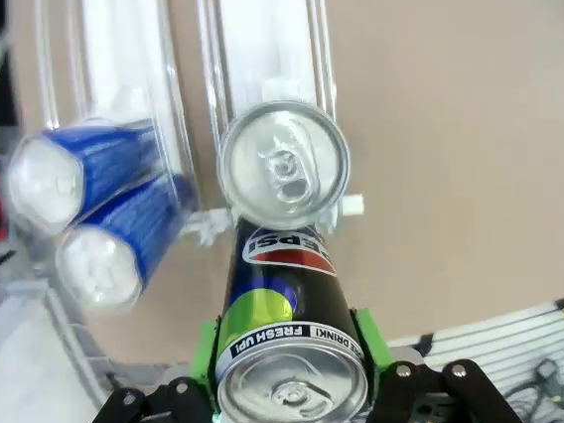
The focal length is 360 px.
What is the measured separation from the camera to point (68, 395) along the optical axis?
1.342m

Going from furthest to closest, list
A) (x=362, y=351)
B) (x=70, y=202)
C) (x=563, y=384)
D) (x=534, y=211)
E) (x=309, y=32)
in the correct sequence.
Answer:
(x=563, y=384) → (x=534, y=211) → (x=309, y=32) → (x=70, y=202) → (x=362, y=351)

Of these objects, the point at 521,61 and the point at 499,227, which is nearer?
the point at 521,61

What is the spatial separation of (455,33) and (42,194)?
32.7cm

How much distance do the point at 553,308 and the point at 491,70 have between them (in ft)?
1.685

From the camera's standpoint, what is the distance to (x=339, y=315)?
12.1cm

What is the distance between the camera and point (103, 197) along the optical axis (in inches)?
7.22

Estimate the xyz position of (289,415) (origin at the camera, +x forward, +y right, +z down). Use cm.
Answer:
(11.0, 0.3, 7.0)

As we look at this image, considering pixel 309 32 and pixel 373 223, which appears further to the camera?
pixel 373 223

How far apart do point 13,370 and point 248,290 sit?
5.040 feet

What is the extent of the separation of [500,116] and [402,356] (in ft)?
0.918

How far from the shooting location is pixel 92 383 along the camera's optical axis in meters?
1.500

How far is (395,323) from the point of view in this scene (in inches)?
13.95

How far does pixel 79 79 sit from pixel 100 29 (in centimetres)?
4.8

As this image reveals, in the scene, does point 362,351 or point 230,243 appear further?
point 230,243

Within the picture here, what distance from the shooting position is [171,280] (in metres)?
0.332

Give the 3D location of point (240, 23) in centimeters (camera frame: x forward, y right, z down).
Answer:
(25.4, -3.2, -14.7)

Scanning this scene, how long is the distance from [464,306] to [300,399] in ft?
1.028

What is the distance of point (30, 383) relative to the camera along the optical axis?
44.23 inches

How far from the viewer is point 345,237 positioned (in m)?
0.321

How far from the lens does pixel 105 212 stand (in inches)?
7.15

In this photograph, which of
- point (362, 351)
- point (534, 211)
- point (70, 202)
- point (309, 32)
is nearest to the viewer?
point (362, 351)

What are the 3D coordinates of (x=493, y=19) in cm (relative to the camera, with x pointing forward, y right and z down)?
(25.6, 19.1, -17.8)
